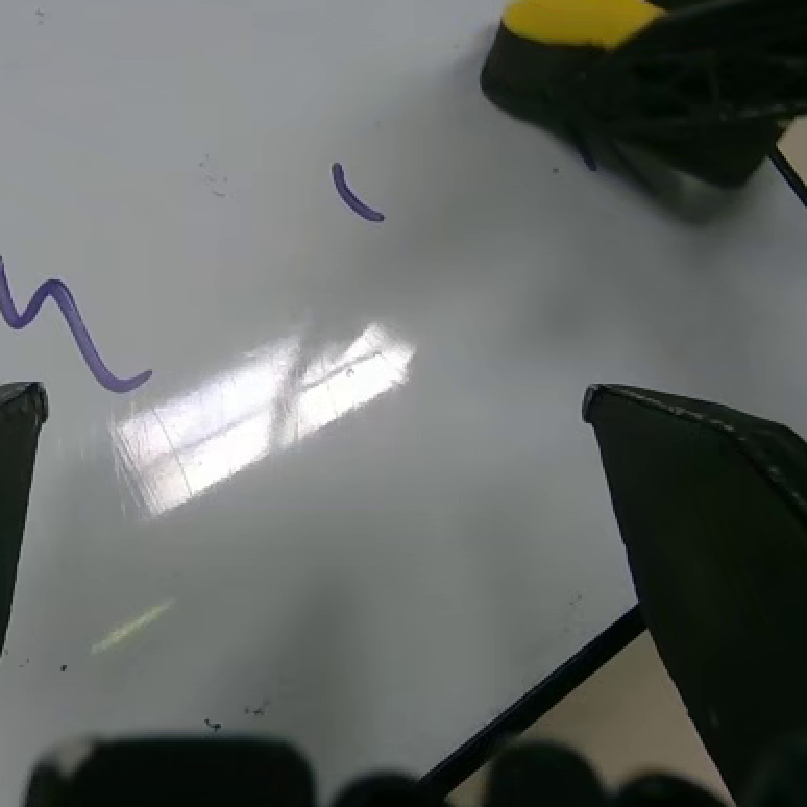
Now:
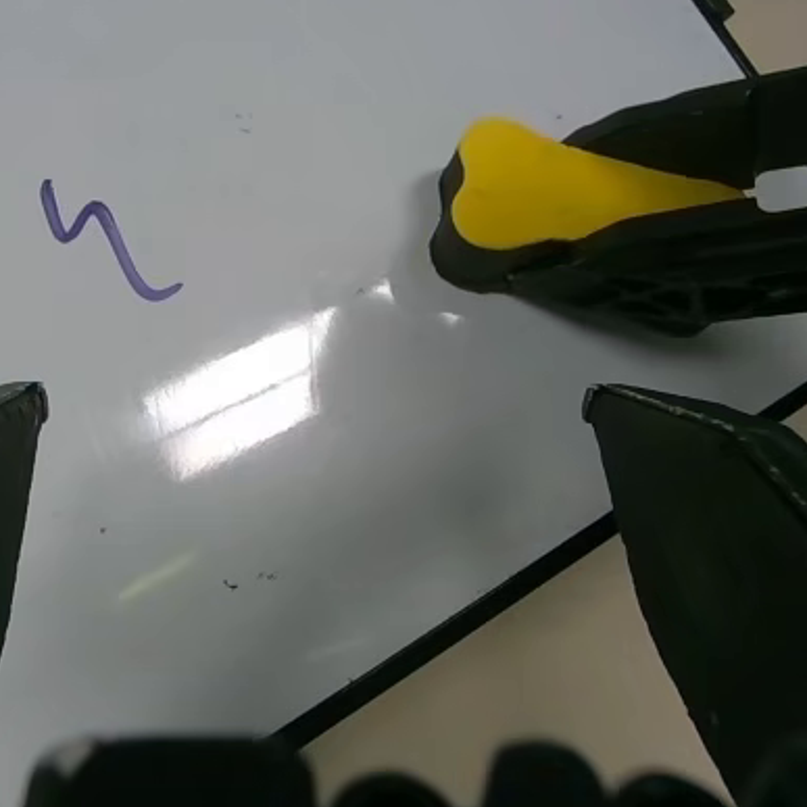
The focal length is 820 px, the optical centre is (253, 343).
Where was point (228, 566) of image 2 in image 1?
[212, 700]
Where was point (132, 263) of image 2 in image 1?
[94, 350]
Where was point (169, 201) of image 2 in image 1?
[136, 275]
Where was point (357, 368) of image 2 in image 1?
[351, 457]
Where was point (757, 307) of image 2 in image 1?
moved
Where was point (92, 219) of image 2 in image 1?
[49, 301]
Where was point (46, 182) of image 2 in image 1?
out of view
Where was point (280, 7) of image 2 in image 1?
[253, 54]
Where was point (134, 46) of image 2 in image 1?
[93, 102]
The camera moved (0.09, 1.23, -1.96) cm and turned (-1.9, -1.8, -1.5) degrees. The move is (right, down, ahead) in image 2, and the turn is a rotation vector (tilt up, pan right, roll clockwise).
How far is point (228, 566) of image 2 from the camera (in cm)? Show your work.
In image 1: (212, 700)
Lens distortion: small
With the camera's turn undone = (212, 700) rotated by (1.9, 1.8, 1.5) degrees = (229, 667)
Parallax in y = 667 - 566 = 101 px
Pixels from centre = 667 - 343 = 324 px
Depth = (focal length × move down - pixels from centre × move ahead) / parallax = (820 × 1.23 - 324 × (-1.96)) / 101 = (1008.6 - (-635.04)) / 101 = 1643.64 / 101 = 16.3 cm
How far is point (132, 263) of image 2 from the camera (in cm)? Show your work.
In image 1: (94, 350)
Lens distortion: small
With the camera's turn undone = (94, 350) rotated by (1.9, 1.8, 1.5) degrees = (121, 319)
Parallax in y = 319 - 263 = 56 px
Pixels from centre = 319 - 343 = -24 px
Depth = (focal length × move down - pixels from centre × move ahead) / parallax = (820 × 1.23 - (-24) × (-1.96)) / 56 = (1008.6 - 47.04) / 56 = 961.56 / 56 = 17.2 cm
